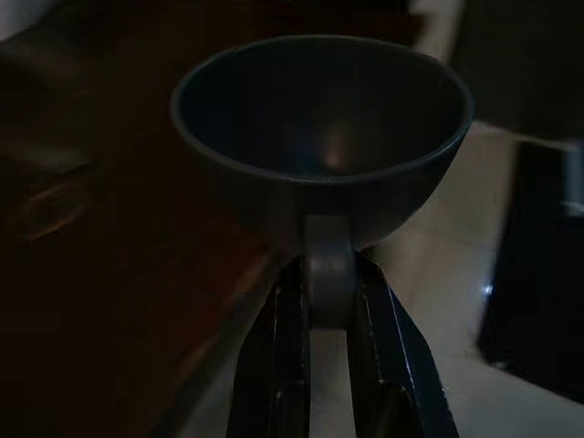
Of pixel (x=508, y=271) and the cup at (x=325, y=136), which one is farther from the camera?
Pixel (x=508, y=271)
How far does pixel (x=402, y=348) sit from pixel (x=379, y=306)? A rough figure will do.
Around 11 millimetres
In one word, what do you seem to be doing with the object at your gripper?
Holding
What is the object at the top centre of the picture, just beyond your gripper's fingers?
It is a dark grey, round, open container that looks like a bowl or cup.
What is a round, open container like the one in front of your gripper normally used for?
It is normally used for holding food or drink.
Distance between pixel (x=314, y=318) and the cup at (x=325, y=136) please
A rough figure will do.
Around 118 millimetres
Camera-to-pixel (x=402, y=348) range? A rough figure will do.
Around 72 millimetres
